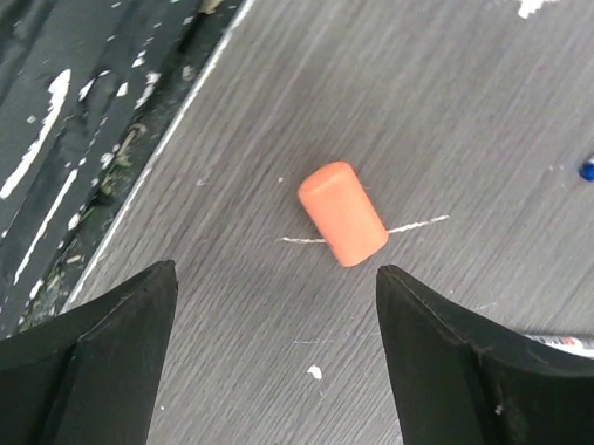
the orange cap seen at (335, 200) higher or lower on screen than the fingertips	higher
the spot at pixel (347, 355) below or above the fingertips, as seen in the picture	below
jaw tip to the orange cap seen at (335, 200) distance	4.3 cm
